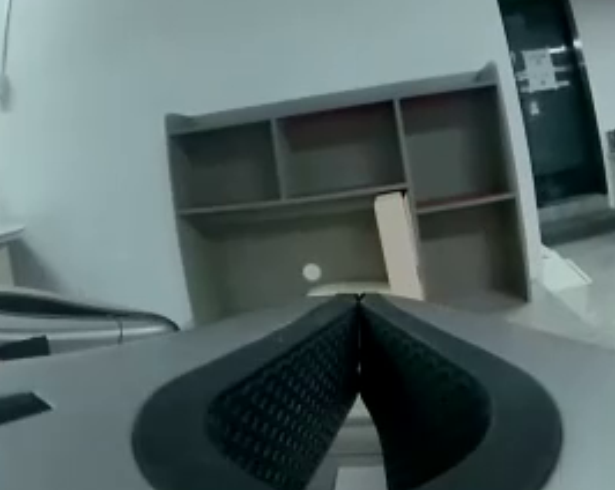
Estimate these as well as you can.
> I'm trying to figure out if point 278,426 or point 345,135 is closer to the camera. Which?
1) point 278,426
2) point 345,135
1) point 278,426
> Distance between point 86,19 and point 542,320 please
1) 1658 mm
2) 824 mm
1) 1658 mm
> Is it point 542,320 or point 606,176 that's farther from the camera?
1) point 542,320
2) point 606,176
2) point 606,176
